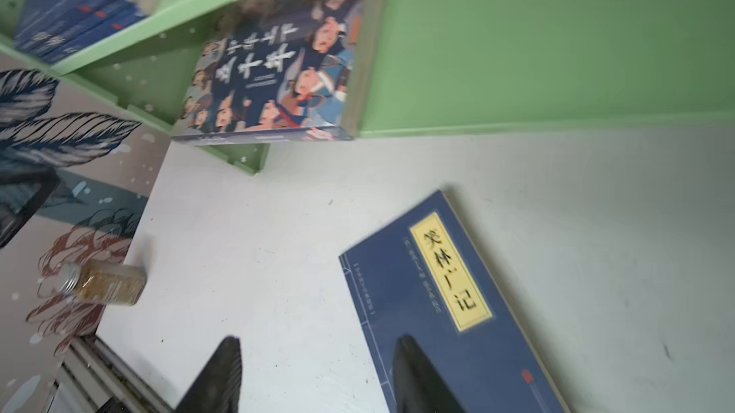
> If the navy book at (424, 291) is the target, is a leftward correction in the camera view the wrong move?
Yes.
> Suppose a coordinate system puts the navy book at (424, 291) at a lower x than the cartoon-covered book at (283, 69). Toward which image side, right or left, does x increase?
Left.
> A caption banner slides in from one edge of the photo. From which edge, bottom or top, must it come to cover the navy book at (424, 291) before the cartoon-covered book at (283, 69)?
Bottom.
